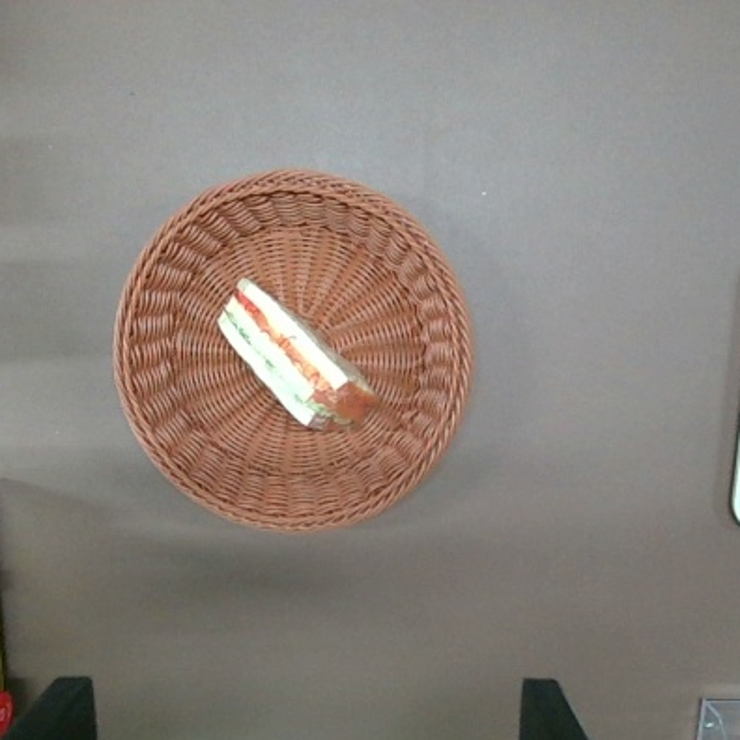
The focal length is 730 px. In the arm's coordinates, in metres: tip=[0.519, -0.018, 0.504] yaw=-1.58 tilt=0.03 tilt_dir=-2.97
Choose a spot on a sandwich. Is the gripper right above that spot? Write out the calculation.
Sandwich: at (292, 357)
Spot straight below the gripper: (346, 418)
Error right in the picture ~ -0.038 m
Error up in the picture ~ 0.051 m
Picture right, in the arm's axes = (cos(yaw), sin(yaw)) = (cos(-1.58), sin(-1.58)) = (-0.009, -1.000)
Picture up, in the arm's axes = (-sin(yaw), cos(yaw)) = (1.000, -0.009)
Move = error right * picture right + error up * picture up = -0.038 * (-0.009, -1.000) + 0.051 * (1.000, -0.009) = (0.051, 0.038) m
New position = tip + move = (0.519, -0.018) + (0.051, 0.038) = (0.570, 0.020) m
Length of the move = sqrt(0.051**2 + 0.038**2) = 0.064 m
Lined up (within 0.02 m)? 0.064 >= 0.02, so no
